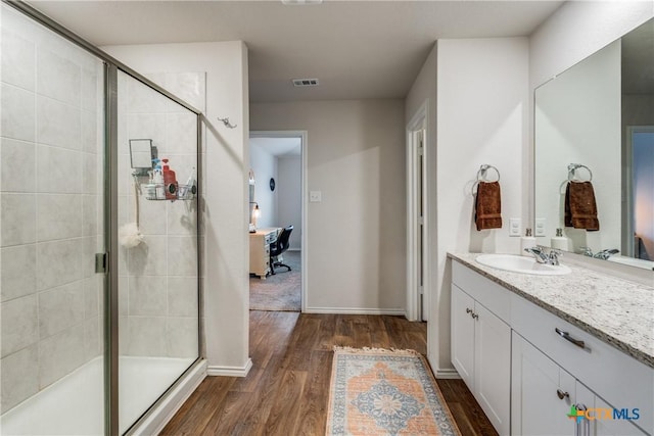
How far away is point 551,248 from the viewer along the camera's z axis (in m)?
1.78

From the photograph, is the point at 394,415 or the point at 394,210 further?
the point at 394,210

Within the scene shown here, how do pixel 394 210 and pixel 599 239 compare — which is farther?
pixel 394 210

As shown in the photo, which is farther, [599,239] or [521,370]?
[599,239]

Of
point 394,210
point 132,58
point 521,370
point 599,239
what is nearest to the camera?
point 521,370

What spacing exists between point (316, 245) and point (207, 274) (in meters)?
1.40

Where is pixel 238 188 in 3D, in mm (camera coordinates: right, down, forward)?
(-627, -210, 2102)

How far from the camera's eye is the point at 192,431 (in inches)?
61.6

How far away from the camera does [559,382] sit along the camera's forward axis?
3.29ft

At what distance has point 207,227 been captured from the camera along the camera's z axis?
212cm

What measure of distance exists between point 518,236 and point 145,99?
2.60 meters

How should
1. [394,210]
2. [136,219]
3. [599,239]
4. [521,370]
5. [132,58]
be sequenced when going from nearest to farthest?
1. [521,370]
2. [599,239]
3. [136,219]
4. [132,58]
5. [394,210]

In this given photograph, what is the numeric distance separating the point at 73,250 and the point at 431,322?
7.57ft

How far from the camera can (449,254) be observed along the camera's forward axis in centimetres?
204

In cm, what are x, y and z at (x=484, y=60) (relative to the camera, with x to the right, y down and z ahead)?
(109, -109, 204)

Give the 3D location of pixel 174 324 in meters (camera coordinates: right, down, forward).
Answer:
(-1.05, 0.73, 2.04)

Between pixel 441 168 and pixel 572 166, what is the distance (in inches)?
27.8

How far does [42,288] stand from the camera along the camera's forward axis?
5.10 feet

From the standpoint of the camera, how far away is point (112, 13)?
1811mm

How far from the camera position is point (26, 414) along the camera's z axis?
4.87 feet

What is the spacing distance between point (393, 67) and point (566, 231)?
5.73ft

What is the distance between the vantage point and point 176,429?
1586mm

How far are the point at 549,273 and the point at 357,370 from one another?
1379 millimetres
